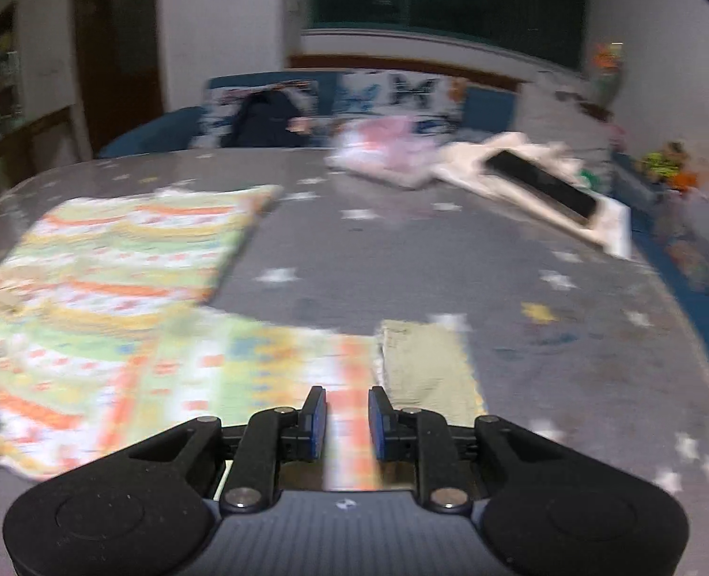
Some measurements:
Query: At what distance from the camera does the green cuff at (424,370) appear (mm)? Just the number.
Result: 160
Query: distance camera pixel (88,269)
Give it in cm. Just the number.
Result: 25.7
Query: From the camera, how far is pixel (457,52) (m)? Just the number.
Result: 1.893
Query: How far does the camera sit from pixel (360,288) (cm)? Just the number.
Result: 24.6
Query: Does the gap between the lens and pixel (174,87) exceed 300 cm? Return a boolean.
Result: false
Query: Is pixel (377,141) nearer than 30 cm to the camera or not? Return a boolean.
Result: false
